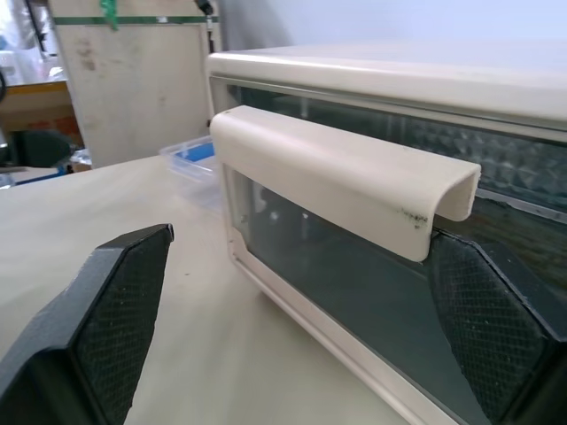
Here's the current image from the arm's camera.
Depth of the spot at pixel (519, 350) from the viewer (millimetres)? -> 61
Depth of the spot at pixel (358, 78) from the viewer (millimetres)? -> 144
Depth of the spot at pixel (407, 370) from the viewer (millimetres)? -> 179
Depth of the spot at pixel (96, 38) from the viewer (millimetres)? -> 901
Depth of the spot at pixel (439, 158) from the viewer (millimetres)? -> 107
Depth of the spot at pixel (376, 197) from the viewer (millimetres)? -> 103
